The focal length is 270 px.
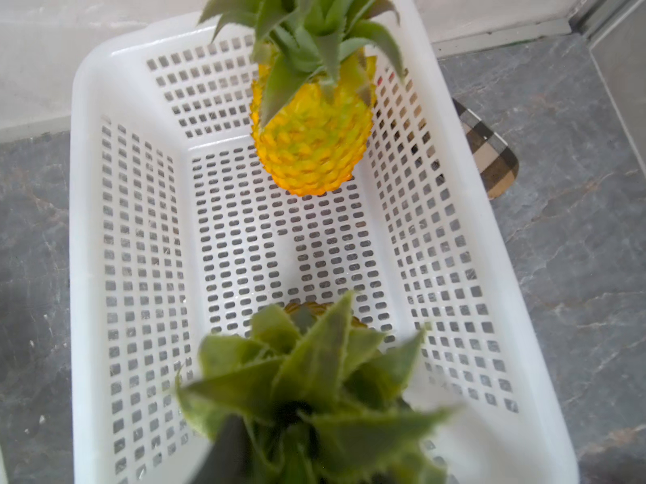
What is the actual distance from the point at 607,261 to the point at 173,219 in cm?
41.8

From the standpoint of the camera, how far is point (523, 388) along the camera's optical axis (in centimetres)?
16.2

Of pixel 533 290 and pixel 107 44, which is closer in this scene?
pixel 107 44

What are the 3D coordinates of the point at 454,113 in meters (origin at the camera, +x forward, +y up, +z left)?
(0.190, 0.080, -0.085)

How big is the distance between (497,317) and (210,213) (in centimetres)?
25.3

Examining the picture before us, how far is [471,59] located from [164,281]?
0.40 m

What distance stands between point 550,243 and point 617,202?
7.9 cm

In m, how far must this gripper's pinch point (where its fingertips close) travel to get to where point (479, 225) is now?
0.14

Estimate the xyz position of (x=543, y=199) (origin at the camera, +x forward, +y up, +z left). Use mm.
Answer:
(295, 40, -218)

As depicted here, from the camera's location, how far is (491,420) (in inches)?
7.21

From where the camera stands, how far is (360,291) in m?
0.26

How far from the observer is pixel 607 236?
0.952 feet

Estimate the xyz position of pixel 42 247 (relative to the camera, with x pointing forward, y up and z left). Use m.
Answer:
(0.265, -0.005, 0.306)

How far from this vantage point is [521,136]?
0.31 meters

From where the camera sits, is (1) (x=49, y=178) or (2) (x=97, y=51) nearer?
(2) (x=97, y=51)

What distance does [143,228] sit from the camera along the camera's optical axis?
212 mm

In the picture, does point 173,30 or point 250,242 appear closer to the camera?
point 173,30

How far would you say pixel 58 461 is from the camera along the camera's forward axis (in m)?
0.23

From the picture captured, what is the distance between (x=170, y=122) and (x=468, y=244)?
0.28 m

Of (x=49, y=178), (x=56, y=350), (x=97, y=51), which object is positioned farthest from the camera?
(x=49, y=178)

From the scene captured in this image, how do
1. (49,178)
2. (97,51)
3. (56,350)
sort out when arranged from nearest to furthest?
(97,51) < (56,350) < (49,178)

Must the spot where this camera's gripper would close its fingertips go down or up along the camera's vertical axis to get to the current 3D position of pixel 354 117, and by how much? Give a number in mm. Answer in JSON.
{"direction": "up", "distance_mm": 125}

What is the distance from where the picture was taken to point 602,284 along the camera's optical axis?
0.28 metres

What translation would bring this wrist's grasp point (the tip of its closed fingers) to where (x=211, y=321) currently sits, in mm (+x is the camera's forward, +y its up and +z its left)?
(158, -21, 100)

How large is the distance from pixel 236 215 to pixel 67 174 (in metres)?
0.21

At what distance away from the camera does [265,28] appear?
0.12 m

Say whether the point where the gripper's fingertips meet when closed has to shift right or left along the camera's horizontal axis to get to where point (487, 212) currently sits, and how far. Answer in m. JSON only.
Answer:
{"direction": "right", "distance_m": 0.108}
